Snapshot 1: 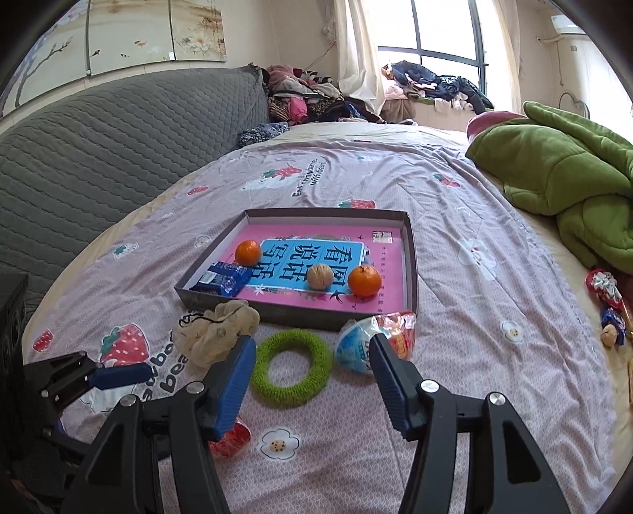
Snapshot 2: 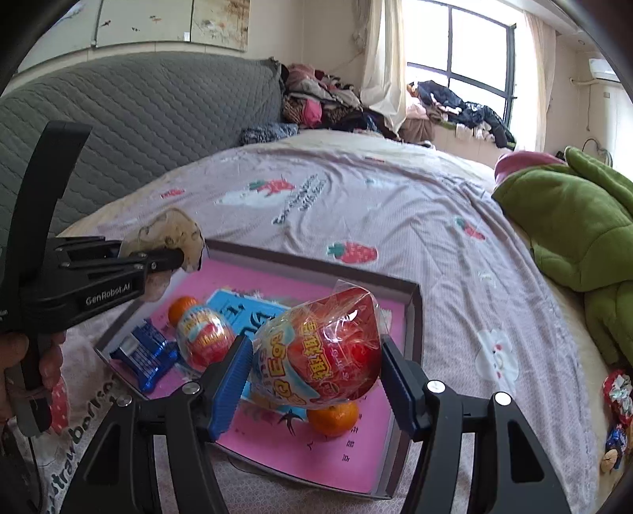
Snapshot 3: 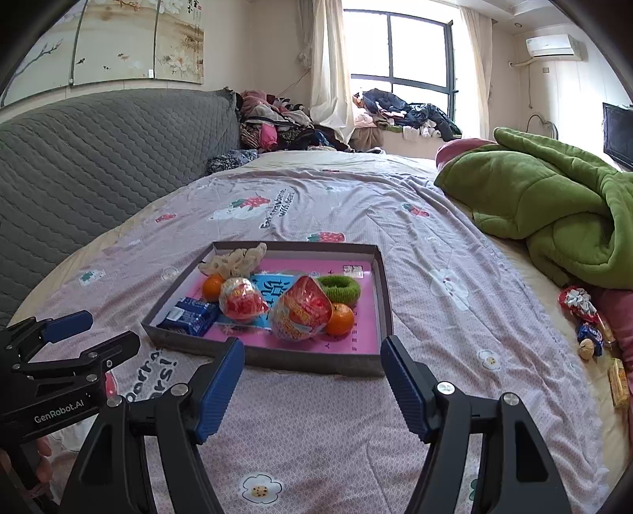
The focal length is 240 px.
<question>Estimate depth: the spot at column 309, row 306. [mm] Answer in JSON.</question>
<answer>{"value_mm": 231}</answer>
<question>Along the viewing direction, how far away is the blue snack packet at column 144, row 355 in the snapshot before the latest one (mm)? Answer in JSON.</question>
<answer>{"value_mm": 180}</answer>
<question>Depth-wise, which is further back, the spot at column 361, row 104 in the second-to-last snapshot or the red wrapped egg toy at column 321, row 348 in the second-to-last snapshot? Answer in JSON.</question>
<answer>{"value": "spot at column 361, row 104 in the second-to-last snapshot"}</answer>
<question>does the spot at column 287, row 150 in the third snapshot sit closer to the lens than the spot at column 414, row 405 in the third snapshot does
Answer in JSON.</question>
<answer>{"value": false}</answer>
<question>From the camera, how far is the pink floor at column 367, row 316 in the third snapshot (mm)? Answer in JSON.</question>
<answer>{"value_mm": 295}</answer>
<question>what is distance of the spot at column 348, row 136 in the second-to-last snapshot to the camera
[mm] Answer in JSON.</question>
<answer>{"value_mm": 1282}</answer>
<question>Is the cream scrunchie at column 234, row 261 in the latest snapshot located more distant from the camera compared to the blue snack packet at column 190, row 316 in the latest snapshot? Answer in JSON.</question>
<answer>{"value": true}</answer>
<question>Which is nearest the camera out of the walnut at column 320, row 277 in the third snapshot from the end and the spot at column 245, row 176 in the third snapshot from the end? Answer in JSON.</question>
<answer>{"value": "walnut at column 320, row 277 in the third snapshot from the end"}</answer>
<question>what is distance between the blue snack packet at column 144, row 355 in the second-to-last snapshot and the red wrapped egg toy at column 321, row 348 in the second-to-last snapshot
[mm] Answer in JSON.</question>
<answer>{"value_mm": 188}</answer>
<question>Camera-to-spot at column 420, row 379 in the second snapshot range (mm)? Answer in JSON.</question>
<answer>{"value_mm": 80}</answer>
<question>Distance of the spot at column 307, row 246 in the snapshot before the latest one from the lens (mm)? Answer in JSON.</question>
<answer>{"value_mm": 370}</answer>
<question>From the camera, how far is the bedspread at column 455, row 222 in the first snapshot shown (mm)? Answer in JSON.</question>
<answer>{"value_mm": 387}</answer>
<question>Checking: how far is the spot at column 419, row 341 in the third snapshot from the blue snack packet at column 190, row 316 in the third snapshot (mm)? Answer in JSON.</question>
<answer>{"value_mm": 279}</answer>
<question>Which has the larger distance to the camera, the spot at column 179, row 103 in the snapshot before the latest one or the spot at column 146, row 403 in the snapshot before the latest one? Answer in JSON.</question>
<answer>{"value": "spot at column 179, row 103 in the snapshot before the latest one"}</answer>
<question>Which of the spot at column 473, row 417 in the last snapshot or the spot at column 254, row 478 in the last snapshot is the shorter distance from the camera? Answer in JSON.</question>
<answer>{"value": "spot at column 473, row 417 in the last snapshot"}</answer>
